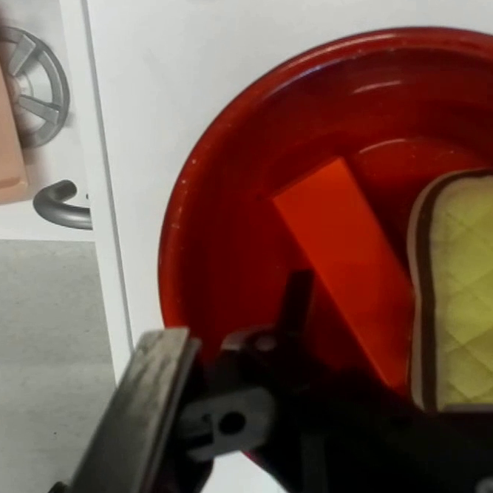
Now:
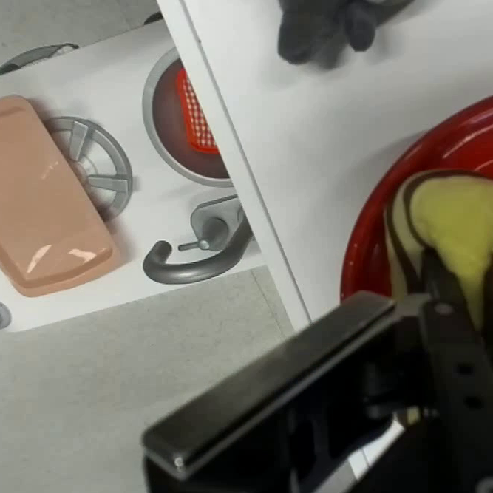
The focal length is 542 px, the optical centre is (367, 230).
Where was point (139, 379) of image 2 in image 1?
[31, 335]
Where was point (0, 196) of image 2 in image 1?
out of view
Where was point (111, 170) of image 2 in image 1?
[48, 97]
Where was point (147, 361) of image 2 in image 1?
[45, 319]
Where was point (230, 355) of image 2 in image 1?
hidden
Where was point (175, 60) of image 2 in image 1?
hidden
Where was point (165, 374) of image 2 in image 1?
[60, 338]
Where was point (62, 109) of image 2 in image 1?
[17, 20]
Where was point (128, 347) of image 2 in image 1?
[30, 298]
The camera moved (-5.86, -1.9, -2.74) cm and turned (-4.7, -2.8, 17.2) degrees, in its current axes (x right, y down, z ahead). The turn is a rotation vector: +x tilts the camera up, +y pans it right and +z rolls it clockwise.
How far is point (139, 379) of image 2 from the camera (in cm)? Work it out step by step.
In image 1: (31, 335)
Lens distortion: small
With the camera's turn undone = (31, 335) rotated by (4.7, 2.8, -17.2) degrees = (109, 374)
Disparity in x = 109 - 139 = -30 px
Pixels from centre = 109 - 367 = -258 px
Depth = (focal length * move right - pixels from centre * move ahead) / disparity = (542 * (-5.86) - (-258) * (-2.74)) / (-30) = (-3176.12 - 706.92) / (-30) = -3883.04 / (-30) = 129.4 cm
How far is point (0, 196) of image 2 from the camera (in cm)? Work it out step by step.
In image 1: out of view, so can't triangulate
Depth ~ 62.8 cm
